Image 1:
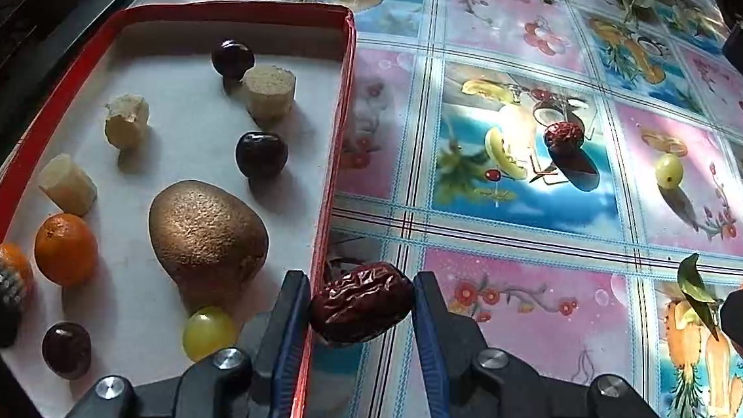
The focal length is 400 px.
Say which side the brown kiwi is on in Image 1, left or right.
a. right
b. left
b
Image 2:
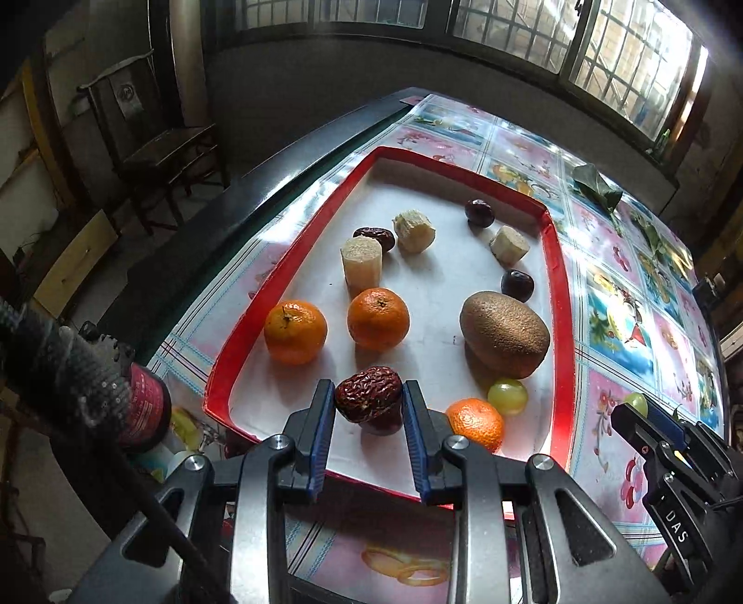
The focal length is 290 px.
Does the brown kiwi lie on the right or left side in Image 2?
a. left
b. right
b
